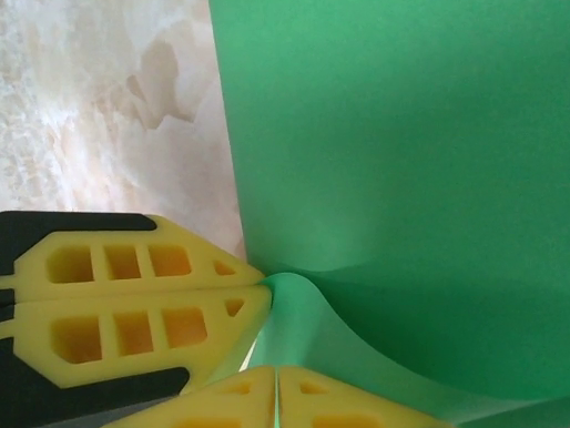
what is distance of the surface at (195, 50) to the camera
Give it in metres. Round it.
0.12 metres
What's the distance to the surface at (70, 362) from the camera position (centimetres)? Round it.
9 centimetres
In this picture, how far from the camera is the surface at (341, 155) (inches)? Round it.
4 inches
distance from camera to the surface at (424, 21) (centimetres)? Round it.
7 centimetres
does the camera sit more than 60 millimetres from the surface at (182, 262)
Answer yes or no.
yes
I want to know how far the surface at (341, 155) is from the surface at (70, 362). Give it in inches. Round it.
3 inches
